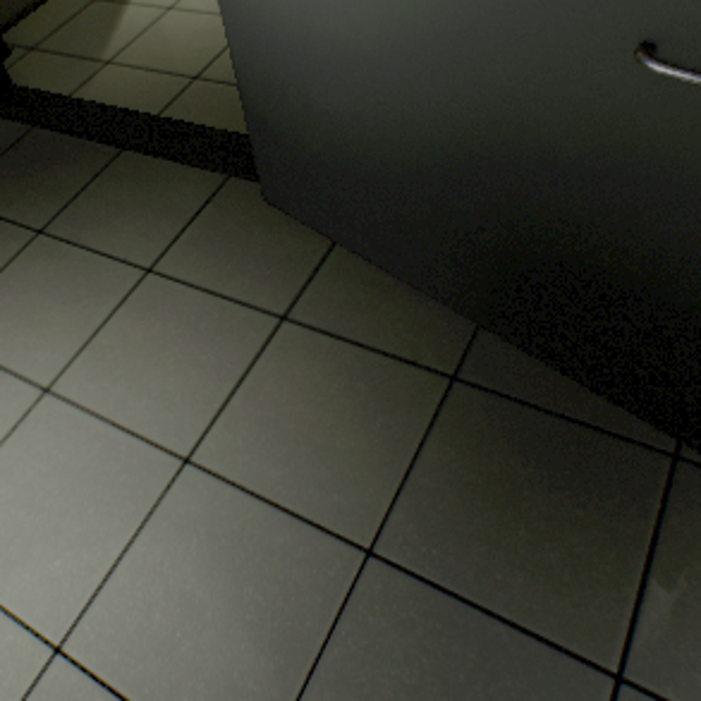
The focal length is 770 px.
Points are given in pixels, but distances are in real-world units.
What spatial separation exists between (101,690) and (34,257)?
140 cm

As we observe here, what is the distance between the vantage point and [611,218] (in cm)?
154

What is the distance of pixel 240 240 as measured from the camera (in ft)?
7.95

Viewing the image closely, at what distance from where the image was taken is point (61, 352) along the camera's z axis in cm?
220

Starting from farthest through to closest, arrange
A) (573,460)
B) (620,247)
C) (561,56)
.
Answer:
(573,460) → (620,247) → (561,56)

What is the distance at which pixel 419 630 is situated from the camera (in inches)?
67.0

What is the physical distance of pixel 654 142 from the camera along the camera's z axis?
1.36m

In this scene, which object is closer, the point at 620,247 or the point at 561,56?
the point at 561,56

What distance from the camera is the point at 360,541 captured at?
5.95ft

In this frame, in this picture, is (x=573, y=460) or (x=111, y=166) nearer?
(x=573, y=460)

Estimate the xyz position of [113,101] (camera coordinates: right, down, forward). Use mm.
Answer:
(-999, -1049, 3002)

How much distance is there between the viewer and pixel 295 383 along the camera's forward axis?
6.81 ft

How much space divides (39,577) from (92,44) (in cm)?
255

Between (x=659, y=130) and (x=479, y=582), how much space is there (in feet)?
3.18

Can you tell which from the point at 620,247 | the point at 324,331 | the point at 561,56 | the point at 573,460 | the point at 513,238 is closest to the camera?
the point at 561,56

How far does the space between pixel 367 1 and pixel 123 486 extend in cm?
129

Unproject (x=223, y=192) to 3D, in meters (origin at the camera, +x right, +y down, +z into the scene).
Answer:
(-0.44, -0.55, 2.57)

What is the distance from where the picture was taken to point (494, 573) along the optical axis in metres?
1.76

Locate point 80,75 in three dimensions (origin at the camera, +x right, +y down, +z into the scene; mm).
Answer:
(-1217, -1238, 3164)

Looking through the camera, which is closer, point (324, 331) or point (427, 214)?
point (427, 214)

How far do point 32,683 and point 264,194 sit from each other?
4.88ft

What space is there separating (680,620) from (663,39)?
1.09 m

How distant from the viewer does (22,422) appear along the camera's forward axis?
2.06 metres
